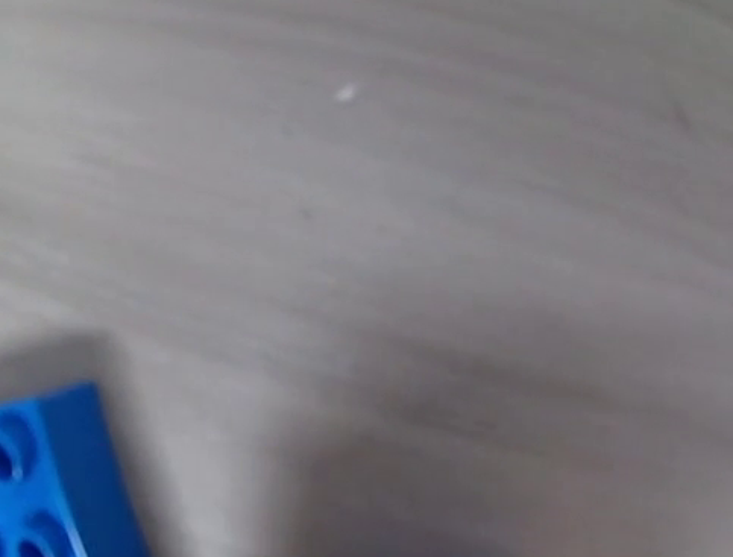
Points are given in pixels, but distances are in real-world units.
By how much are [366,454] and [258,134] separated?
0.053 metres

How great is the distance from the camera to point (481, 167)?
94mm

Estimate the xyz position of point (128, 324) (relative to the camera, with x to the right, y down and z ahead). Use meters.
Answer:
(-0.041, 0.007, 0.102)

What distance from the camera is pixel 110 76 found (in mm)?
102

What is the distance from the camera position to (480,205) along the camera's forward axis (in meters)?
0.094

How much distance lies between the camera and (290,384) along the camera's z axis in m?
0.099

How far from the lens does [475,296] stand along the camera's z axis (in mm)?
95

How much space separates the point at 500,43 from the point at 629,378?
56 mm

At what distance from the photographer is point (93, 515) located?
91mm

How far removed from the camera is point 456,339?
9.5 centimetres

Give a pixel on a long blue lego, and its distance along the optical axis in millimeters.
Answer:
[31, 531], 84 millimeters

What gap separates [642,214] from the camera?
0.298 feet

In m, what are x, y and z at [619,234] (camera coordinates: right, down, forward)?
(0.039, -0.007, 0.091)

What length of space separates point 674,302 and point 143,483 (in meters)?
0.095

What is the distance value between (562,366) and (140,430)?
0.071 meters
